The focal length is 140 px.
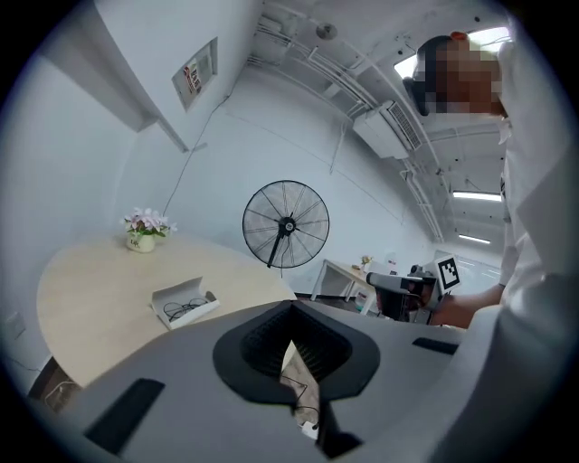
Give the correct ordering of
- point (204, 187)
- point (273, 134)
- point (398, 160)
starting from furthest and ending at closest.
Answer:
point (398, 160), point (273, 134), point (204, 187)

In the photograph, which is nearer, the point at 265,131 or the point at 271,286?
the point at 271,286

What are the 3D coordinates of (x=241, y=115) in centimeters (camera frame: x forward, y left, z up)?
(137.4, 61.6, 149.8)

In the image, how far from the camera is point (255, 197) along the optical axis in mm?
1075

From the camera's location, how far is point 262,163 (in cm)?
160.6

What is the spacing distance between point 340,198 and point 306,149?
932mm

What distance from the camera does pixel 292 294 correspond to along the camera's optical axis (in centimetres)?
62.2

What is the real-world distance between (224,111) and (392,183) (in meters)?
3.418

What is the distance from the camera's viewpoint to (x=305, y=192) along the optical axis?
46.10 inches

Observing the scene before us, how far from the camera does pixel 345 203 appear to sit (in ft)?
7.091

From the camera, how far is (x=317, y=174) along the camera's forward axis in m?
1.896

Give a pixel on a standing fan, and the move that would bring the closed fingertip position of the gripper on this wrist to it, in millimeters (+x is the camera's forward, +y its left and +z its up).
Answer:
[285, 224], offset (1096, 43, 120)

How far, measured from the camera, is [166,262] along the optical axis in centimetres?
43.5

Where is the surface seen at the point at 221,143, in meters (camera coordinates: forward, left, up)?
(1.371, 0.818, 1.071)

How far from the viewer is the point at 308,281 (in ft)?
7.015

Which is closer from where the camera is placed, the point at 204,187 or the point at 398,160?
the point at 204,187

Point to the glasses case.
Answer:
(185, 302)

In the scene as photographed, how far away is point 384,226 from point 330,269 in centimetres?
165.0

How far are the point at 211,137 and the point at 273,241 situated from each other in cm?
146.4
